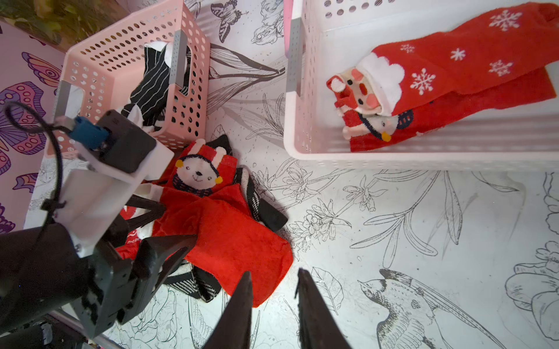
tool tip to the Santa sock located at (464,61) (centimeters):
26.0
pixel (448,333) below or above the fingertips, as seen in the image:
below
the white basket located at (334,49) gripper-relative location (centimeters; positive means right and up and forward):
+8.2, +10.8, +25.3
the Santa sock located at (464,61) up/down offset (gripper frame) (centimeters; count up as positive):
+9.2
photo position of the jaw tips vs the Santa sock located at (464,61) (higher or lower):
lower
